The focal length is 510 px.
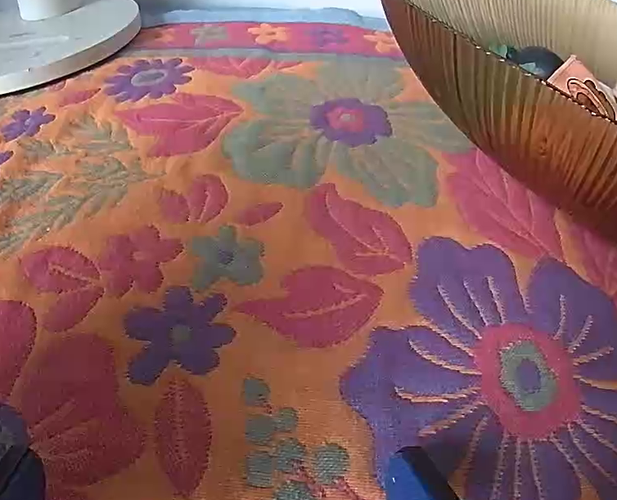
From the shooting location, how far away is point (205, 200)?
18.7 centimetres

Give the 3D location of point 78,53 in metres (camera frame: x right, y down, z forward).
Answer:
(-0.127, -0.120, 0.257)

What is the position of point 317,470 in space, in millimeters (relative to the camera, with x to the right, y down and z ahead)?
(4, 54, 118)

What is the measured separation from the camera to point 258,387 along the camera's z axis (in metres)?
0.133

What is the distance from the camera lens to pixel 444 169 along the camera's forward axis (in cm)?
21.7

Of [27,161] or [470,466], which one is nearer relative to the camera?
[470,466]

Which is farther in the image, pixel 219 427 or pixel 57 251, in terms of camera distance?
pixel 57 251

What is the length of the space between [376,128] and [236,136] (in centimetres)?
6.6

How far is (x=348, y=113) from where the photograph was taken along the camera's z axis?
9.66 inches

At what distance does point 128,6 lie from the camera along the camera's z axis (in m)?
0.313

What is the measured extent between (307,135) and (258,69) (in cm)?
7.5

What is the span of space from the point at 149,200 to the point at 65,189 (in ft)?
0.126

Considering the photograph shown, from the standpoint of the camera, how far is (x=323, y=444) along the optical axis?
0.403ft

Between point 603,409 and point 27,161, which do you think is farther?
point 27,161

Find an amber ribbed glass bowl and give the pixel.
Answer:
(591, 124)

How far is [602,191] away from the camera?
0.148 m

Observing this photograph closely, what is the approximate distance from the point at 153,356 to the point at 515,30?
317 mm

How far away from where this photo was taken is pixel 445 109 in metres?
0.203
